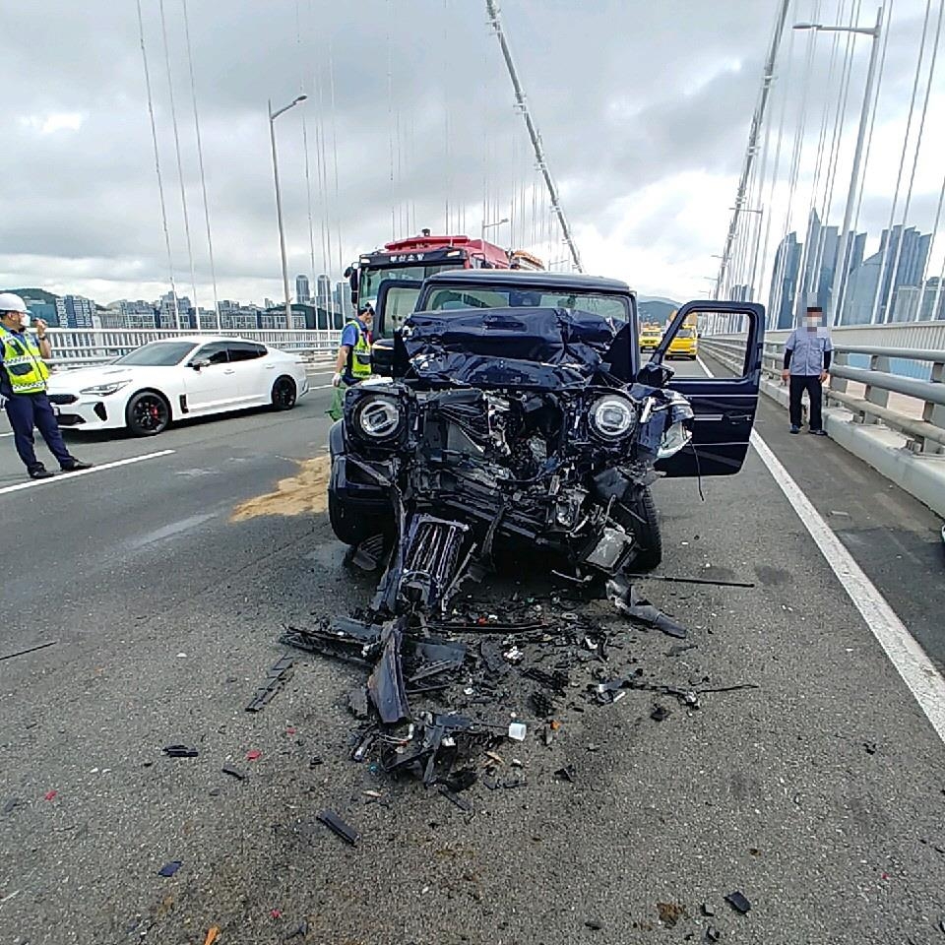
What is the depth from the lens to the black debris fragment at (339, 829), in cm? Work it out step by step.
Edge pixels: (319, 812), (357, 844)
True size across the line of sight ≈ 16.2 cm
Apparent size = sqrt((357 - 319)^2 + (844 - 812)^2) = 50 px
Focal length ≈ 640 px
Depth = focal length * true size / apparent size = 640 * 16.2 / 50 = 207.4 cm
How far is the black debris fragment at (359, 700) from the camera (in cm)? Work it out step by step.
Edge pixels: (357, 687), (359, 719)
True size across the line of sight ≈ 13.9 cm
Apparent size = sqrt((359 - 357)^2 + (719 - 687)^2) = 32 px
Depth = focal length * true size / apparent size = 640 * 13.9 / 32 = 278.0 cm
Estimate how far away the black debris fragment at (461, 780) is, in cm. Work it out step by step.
Edge pixels: (441, 785), (475, 771)
True size across the line of sight ≈ 13.5 cm
Apparent size = sqrt((475 - 441)^2 + (785 - 771)^2) = 37 px
Depth = focal length * true size / apparent size = 640 * 13.5 / 37 = 233.5 cm
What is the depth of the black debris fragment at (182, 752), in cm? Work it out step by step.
Edge pixels: (162, 751), (198, 751)
True size across the line of sight ≈ 13.8 cm
Apparent size = 198 - 162 = 36 px
Depth = focal length * true size / apparent size = 640 * 13.8 / 36 = 245.3 cm
